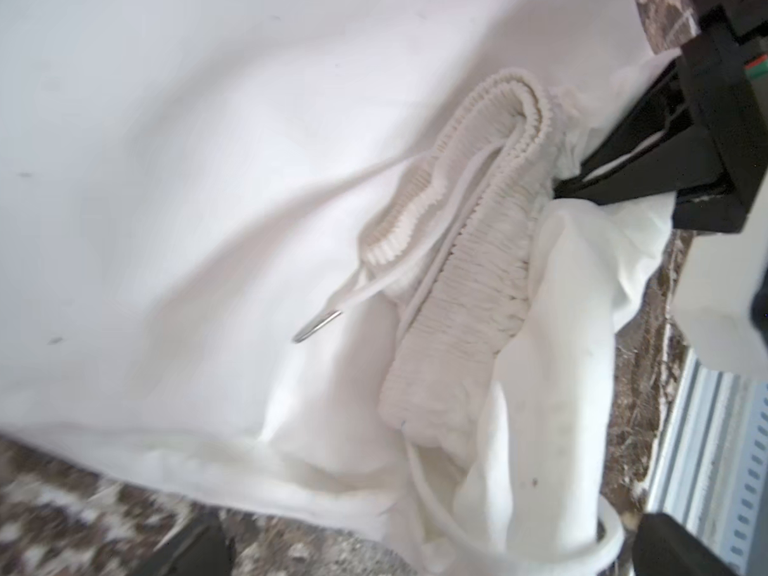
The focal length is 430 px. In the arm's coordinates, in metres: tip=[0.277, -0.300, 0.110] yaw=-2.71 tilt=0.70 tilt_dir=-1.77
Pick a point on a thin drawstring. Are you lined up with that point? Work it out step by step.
Thin drawstring: pixel (359, 295)
Spot straight below the gripper: (337, 436)
Offset right in the picture ≈ 0.007 m
Offset up in the picture ≈ 0.055 m
Picture right, in the arm's axes = (cos(yaw), sin(yaw)) = (cos(-2.71), sin(-2.71)) = (-0.908, -0.418)
Picture up, in the arm's axes = (-sin(yaw), cos(yaw)) = (0.418, -0.908)
Move = offset right · picture right + offset up · picture up = 0.007 · (-0.908, -0.418) + 0.055 · (0.418, -0.908) = (0.017, -0.053) m
New position = tip + move = (0.277, -0.300) + (0.017, -0.053) = (0.294, -0.353) m
Length of the move = √(0.017² + (-0.053)²) = 0.056 m
Lined up (within 0.02 m)? 0.056 ≥ 0.02, so no
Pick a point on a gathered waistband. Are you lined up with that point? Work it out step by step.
Gathered waistband: pixel (470, 282)
Spot straight below the gripper: (337, 436)
Offset right in the picture ≈ 0.050 m
Offset up in the picture ≈ 0.061 m
Picture right, in the arm's axes = (cos(yaw), sin(yaw)) = (cos(-2.71), sin(-2.71)) = (-0.908, -0.418)
Picture up, in the arm's axes = (-sin(yaw), cos(yaw)) = (0.418, -0.908)
Move = offset right · picture right + offset up · picture up = 0.050 · (-0.908, -0.418) + 0.061 · (0.418, -0.908) = (-0.020, -0.076) m
New position = tip + move = (0.277, -0.300) + (-0.020, -0.076) = (0.257, -0.376) m
Length of the move = √((-0.020)² + (-0.076)²) = 0.079 m
Lined up (within 0.02 m)? 0.079 ≥ 0.02, so no
